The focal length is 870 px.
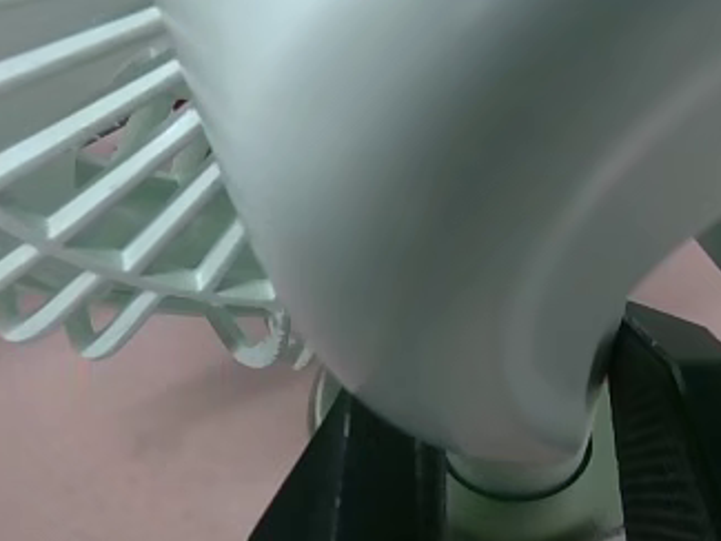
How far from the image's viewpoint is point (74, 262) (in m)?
0.079

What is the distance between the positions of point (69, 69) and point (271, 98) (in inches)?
1.03

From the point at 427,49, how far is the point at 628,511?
53mm

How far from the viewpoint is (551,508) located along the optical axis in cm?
10.1

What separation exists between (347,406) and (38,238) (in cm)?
2.9

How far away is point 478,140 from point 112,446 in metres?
0.197

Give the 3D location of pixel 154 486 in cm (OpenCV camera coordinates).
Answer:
(-5.0, 5.3, 22.1)

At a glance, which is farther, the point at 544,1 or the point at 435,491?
the point at 435,491

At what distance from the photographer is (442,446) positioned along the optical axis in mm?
72

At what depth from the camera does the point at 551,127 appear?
0.053 meters

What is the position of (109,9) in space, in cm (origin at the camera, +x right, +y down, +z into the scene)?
(-2.1, -2.2, 7.6)

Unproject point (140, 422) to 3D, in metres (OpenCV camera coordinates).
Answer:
(-0.056, 0.039, 0.233)

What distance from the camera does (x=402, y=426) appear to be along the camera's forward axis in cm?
7.0

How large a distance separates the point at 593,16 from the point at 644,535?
4.9cm

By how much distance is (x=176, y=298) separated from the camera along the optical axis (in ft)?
0.280

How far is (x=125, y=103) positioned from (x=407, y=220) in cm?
3.1

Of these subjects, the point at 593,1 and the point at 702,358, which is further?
the point at 702,358

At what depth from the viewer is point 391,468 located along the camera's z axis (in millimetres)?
69

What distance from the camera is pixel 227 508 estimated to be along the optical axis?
0.705 ft

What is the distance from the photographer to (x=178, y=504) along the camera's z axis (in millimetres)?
217

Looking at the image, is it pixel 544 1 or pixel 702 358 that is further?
pixel 702 358
